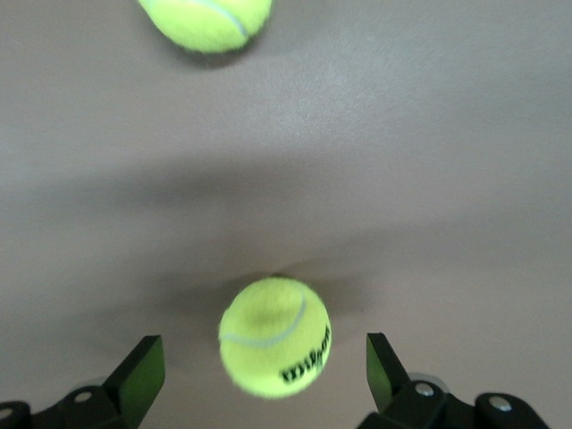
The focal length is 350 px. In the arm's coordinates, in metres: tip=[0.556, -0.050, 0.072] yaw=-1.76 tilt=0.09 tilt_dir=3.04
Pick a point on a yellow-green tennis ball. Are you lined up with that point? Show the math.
Yellow-green tennis ball: pixel (274, 331)
Going straight down, the gripper lands at: (268, 304)
Gap right in the image ≈ 0.003 m
Gap up in the image ≈ -0.011 m
Image right, in the arm's axes = (cos(yaw), sin(yaw)) = (cos(-1.76), sin(-1.76)) = (-0.188, -0.982)
Image up, in the arm's axes = (-sin(yaw), cos(yaw)) = (0.982, -0.188)
Move = gap right · image right + gap up · image up = 0.003 · (-0.188, -0.982) + (-0.011) · (0.982, -0.188) = (-0.011, -0.001) m
Goal = tip + move = (0.556, -0.050) + (-0.011, -0.001) = (0.545, -0.051) m
Length of the move = √((-0.011)² + (-0.001)²) = 0.011 m
Lined up (within 0.02 m)? 0.011 < 0.02, so yes
